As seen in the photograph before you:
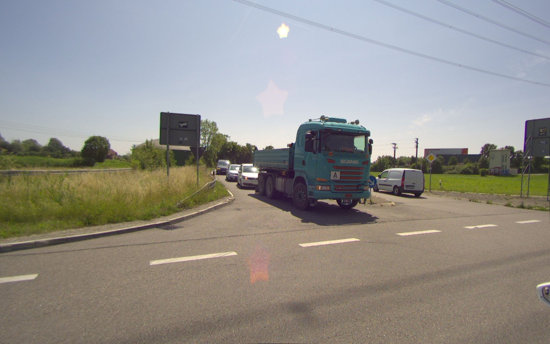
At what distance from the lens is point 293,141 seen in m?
11.9

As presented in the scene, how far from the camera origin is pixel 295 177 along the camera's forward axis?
11.7m

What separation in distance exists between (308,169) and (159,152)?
4247cm

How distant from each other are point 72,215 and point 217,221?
3699mm

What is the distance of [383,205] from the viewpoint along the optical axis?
12479 mm

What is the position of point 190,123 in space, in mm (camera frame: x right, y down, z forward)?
(-4541, -2512, 14763)

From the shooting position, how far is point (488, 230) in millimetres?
8027

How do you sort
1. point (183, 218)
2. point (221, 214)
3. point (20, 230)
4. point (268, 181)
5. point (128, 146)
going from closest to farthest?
point (20, 230) < point (183, 218) < point (221, 214) < point (268, 181) < point (128, 146)

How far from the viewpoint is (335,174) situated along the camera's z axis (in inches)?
400

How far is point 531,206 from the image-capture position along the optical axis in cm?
1460

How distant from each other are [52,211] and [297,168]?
7820 mm

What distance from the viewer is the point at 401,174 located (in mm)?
18223

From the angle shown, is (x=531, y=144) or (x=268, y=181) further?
(x=531, y=144)

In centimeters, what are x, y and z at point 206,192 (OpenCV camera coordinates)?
(-306, 77, 1229)

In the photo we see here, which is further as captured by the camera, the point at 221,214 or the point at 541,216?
the point at 541,216

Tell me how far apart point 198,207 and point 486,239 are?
8.33m

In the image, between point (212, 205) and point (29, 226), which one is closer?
point (29, 226)

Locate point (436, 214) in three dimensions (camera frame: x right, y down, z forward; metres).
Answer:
(6.02, 1.48, 10.65)

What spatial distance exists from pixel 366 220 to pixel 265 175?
7.22m

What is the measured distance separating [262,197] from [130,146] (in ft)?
112

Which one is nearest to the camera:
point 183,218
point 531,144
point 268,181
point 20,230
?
point 20,230

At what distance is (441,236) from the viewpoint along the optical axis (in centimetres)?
710

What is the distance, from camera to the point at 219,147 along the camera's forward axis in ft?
234
